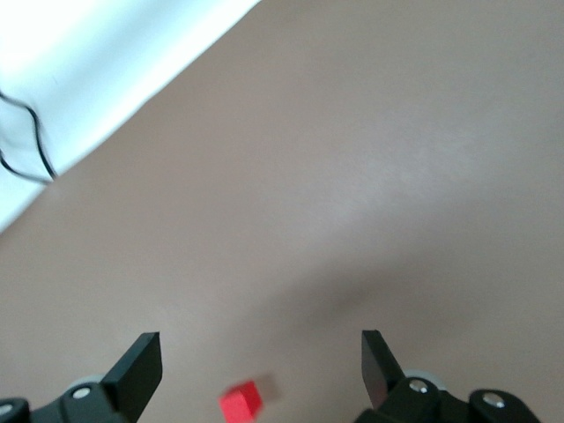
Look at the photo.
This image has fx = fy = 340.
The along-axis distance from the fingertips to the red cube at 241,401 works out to 22.0 centimetres.
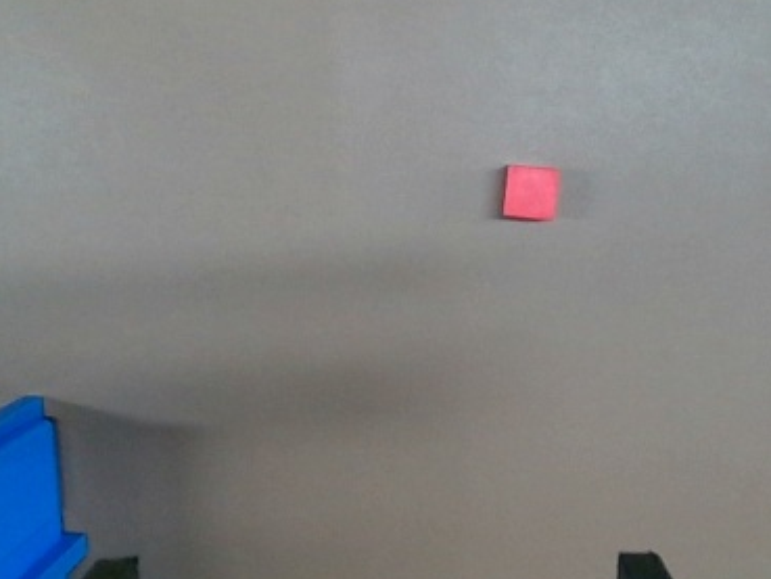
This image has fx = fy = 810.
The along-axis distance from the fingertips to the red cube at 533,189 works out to 40.8 centimetres.
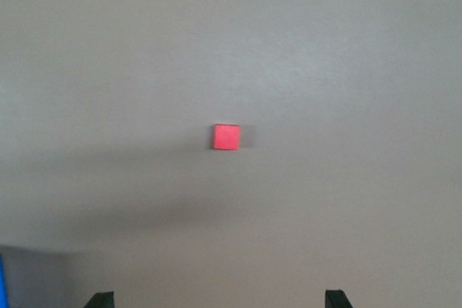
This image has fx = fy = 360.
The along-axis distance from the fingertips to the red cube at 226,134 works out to 37.4 centimetres.
